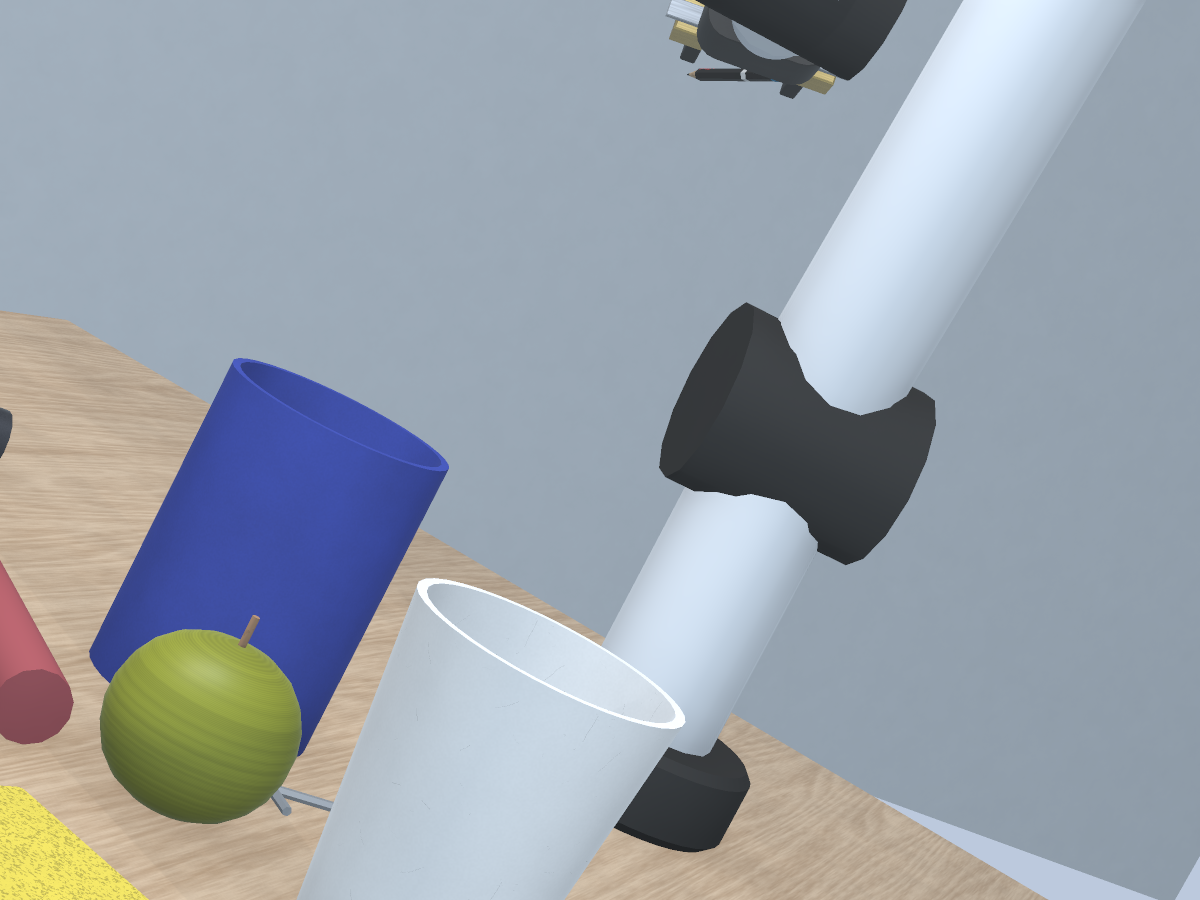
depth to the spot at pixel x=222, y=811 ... 735 mm
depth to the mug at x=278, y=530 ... 822 mm
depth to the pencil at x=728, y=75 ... 1465 mm
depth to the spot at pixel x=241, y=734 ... 725 mm
